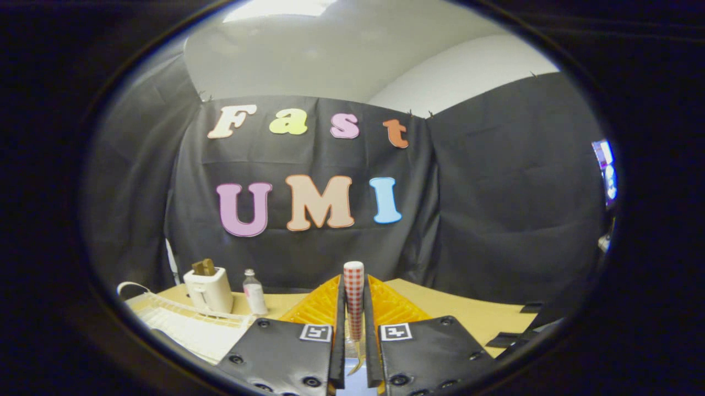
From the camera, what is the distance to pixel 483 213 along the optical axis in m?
0.872

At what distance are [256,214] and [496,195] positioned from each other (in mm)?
1320

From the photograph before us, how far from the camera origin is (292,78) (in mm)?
1564

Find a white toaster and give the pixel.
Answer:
[209,290]

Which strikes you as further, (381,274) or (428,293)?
(381,274)

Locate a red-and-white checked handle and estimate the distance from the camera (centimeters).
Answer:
[353, 291], 11.7 centimeters

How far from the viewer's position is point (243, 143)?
0.839 metres

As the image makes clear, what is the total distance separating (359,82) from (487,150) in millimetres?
1926

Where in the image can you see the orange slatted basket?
(394, 305)

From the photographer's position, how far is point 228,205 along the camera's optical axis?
2.527ft

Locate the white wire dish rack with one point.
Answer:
(182,324)

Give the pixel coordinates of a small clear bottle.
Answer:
(254, 294)

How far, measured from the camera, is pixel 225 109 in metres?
0.796

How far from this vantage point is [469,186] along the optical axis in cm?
97.6

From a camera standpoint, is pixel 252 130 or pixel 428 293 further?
pixel 252 130

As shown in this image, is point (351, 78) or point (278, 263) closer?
point (278, 263)

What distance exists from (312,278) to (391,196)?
0.718m

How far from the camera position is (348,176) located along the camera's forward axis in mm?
1049

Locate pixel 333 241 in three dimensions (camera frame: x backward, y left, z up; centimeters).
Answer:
(-95.0, 12.4, -22.5)

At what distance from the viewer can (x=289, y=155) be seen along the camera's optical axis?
3.086 feet

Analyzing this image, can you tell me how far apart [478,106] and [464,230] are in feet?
3.335

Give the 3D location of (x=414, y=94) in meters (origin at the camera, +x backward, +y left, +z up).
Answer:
(-1.495, -0.616, 1.358)
